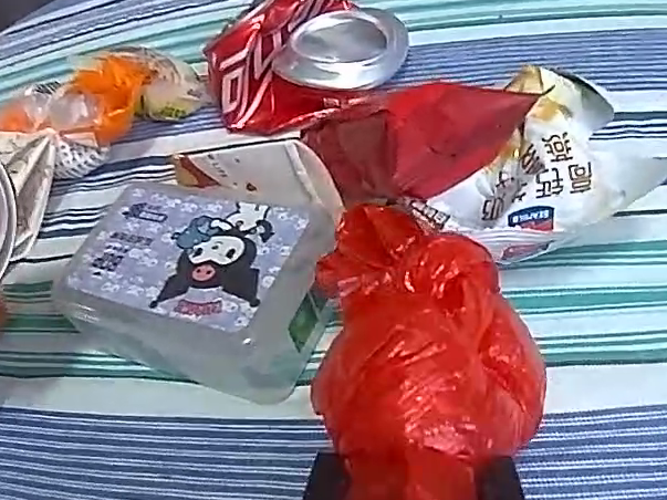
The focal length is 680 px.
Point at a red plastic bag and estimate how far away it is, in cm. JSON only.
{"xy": [431, 378], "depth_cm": 11.4}
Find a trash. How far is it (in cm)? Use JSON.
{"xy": [191, 283], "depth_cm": 19.6}
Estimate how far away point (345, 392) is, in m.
0.118
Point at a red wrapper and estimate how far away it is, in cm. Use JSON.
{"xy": [400, 144], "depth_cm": 15.1}
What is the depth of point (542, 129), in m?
0.185
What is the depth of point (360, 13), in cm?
30.1
